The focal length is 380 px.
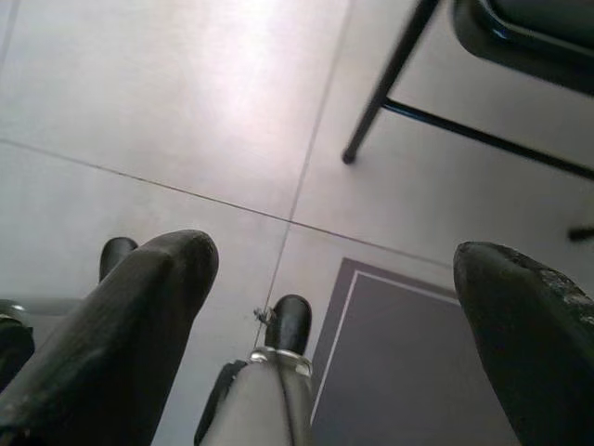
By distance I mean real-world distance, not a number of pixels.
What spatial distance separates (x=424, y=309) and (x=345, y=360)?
0.542ft

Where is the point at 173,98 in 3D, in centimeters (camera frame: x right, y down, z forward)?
(-21.5, -20.7, 65.0)

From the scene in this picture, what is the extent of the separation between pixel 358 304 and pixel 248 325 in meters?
0.197

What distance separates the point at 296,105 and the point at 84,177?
1.276 feet

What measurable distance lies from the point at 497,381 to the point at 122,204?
0.671 m

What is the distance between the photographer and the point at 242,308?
0.660m

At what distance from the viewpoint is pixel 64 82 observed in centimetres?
64.8

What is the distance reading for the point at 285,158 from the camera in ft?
2.145

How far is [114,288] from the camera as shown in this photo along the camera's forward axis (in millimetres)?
66

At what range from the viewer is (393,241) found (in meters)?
0.656

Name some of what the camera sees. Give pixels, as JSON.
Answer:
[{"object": "dark grey mat", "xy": [409, 372]}]

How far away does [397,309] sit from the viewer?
0.660 meters

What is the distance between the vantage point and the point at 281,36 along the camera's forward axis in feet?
2.123

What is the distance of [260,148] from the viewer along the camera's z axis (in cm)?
65.3

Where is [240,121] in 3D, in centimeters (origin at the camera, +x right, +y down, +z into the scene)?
(-9.8, -16.9, 65.2)

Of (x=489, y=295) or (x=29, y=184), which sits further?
(x=29, y=184)

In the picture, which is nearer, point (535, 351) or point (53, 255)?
point (535, 351)

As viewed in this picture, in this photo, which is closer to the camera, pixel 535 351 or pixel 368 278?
pixel 535 351
